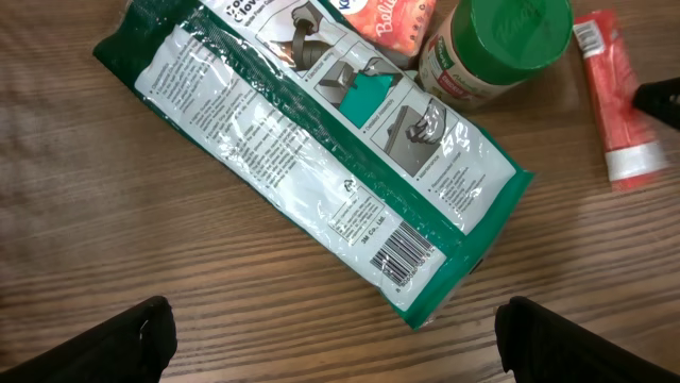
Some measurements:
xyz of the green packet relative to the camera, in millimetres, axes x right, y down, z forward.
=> [34, -8, 225]
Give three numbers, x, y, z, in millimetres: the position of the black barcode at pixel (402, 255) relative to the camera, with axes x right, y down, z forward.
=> [41, 43, 231]
